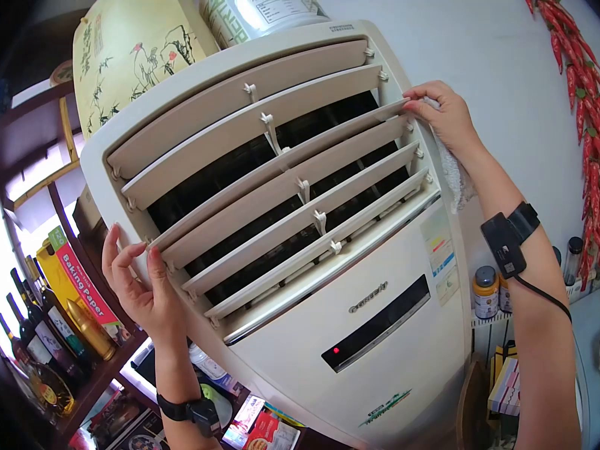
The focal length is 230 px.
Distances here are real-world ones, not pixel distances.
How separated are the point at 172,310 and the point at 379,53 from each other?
438 millimetres

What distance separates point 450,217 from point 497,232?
0.182 meters

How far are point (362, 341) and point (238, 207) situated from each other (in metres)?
0.267

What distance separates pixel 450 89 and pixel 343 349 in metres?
0.415

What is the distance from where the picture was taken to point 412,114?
0.949ft

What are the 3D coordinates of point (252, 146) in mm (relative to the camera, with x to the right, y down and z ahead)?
(-82, -133, 372)

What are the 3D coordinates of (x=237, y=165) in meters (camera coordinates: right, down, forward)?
(-0.104, -0.097, 0.361)

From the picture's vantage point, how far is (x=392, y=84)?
0.936ft

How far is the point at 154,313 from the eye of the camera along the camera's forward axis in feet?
0.637

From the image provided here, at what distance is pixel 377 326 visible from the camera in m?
0.322

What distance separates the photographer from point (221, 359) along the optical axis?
267 mm

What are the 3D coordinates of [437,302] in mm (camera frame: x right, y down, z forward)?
(257, 145, 362)

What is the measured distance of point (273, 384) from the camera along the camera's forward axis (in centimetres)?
29.0

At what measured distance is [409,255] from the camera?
0.316 meters

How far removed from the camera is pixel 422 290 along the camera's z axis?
1.117 feet

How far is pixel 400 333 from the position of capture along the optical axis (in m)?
0.343
